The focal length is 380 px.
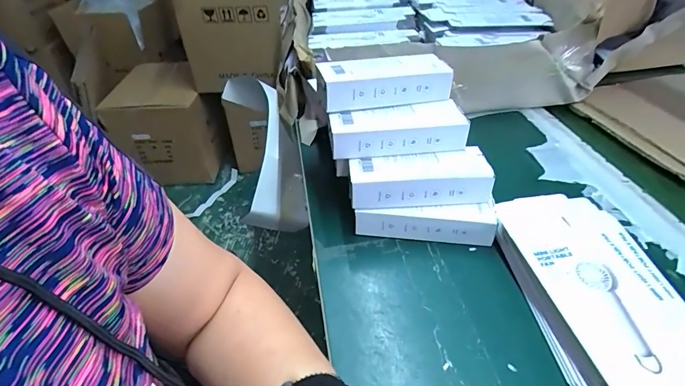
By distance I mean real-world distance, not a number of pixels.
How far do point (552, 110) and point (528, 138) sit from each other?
0.124 m

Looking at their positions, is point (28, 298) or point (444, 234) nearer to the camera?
point (28, 298)

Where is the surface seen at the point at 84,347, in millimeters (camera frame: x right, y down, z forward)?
(-110, 66, 161)

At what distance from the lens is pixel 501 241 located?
0.436 m

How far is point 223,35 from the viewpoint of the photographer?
4.708 ft

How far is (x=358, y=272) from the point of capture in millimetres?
420

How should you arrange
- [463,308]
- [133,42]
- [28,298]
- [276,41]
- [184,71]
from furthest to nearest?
[133,42], [184,71], [276,41], [463,308], [28,298]

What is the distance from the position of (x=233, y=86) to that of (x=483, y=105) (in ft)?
2.941

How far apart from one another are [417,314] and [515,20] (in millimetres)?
665

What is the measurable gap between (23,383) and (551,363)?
36.7cm

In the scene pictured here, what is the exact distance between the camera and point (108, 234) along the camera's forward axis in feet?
0.604

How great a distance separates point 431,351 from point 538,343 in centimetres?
9.8

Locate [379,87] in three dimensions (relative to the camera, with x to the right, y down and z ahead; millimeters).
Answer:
(44, -125, 449)

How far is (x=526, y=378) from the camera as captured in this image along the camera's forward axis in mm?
329

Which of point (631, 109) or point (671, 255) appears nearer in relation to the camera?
point (671, 255)

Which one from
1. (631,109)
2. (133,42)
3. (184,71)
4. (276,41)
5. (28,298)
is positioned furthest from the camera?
(133,42)

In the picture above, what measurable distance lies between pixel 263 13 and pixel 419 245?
118.7 cm

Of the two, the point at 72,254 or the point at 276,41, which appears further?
the point at 276,41

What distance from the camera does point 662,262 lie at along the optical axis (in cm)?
42.2

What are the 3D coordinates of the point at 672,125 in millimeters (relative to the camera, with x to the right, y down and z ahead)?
(546, -111, 624)

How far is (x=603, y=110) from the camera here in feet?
2.216

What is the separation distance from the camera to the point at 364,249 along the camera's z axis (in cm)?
44.8

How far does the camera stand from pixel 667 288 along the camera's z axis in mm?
350
